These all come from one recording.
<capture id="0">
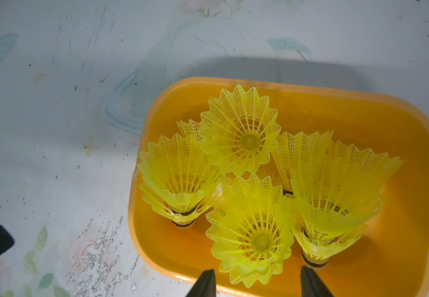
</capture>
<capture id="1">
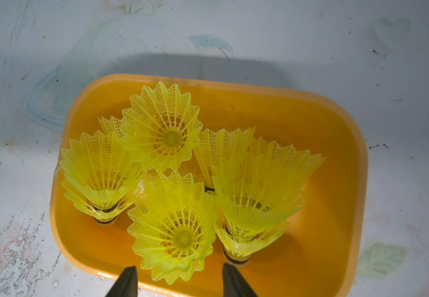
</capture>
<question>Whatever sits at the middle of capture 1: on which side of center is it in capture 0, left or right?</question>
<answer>right</answer>
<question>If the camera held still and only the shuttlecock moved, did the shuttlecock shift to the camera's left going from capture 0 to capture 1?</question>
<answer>yes</answer>
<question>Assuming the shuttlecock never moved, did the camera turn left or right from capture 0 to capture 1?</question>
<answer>right</answer>
